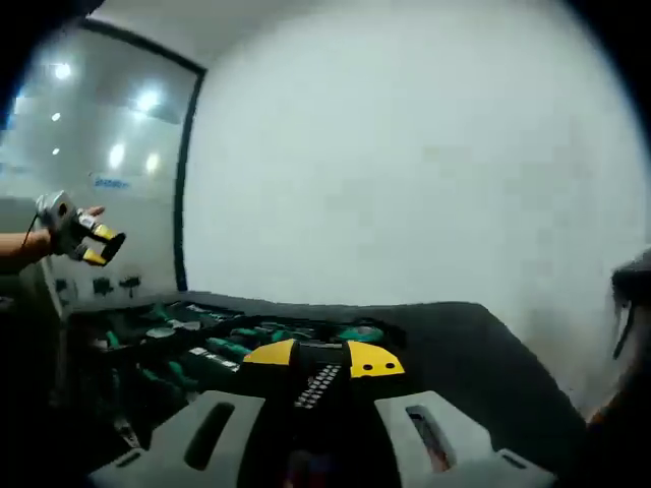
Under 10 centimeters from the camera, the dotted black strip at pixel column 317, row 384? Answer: No.
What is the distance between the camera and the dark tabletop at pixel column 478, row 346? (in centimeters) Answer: 20.3 centimeters.
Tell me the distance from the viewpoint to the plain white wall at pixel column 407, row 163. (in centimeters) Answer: 54.1 centimeters.
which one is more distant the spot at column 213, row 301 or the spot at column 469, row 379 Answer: The spot at column 213, row 301.
